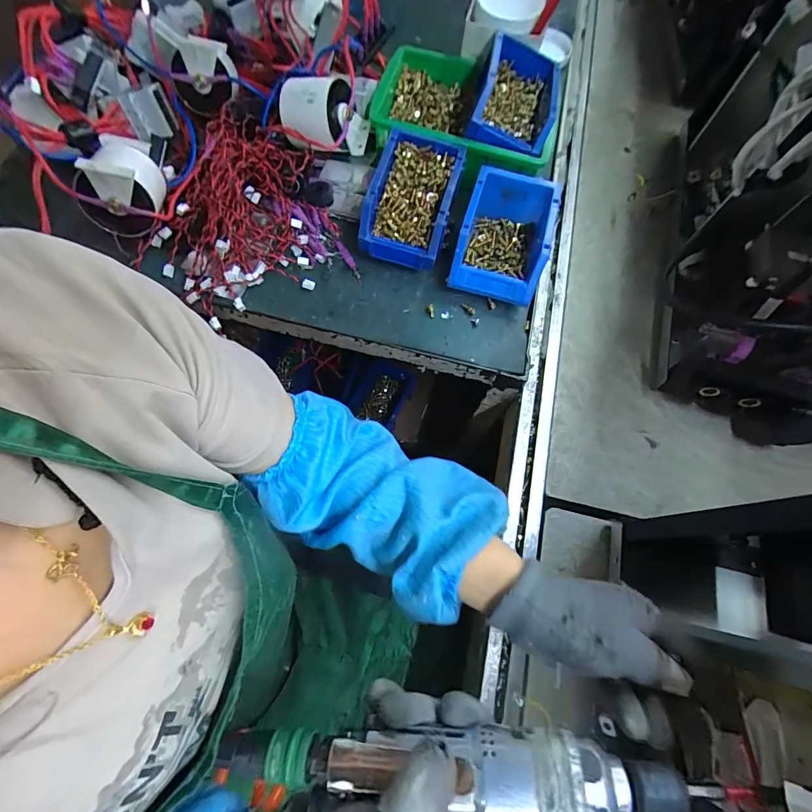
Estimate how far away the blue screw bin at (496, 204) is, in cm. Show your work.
Edge pixels: (522, 175), (489, 298)
Actual size ≈ 16.8 cm
Size in the image = √((522 − 489)² + (298 − 175)²) = 127 px
Focal length ≈ 390 px
Distance from the camera = focal length × actual size / size in the image = 390 × 16.8 / 127 = 51.6 cm
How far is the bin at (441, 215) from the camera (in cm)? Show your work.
Edge pixels: (426, 139), (391, 263)
Actual size ≈ 17.6 cm
Size in the image = √((426 − 391)² + (263 − 139)²) = 129 px
Distance from the camera = focal length × actual size / size in the image = 390 × 17.6 / 129 = 53.2 cm
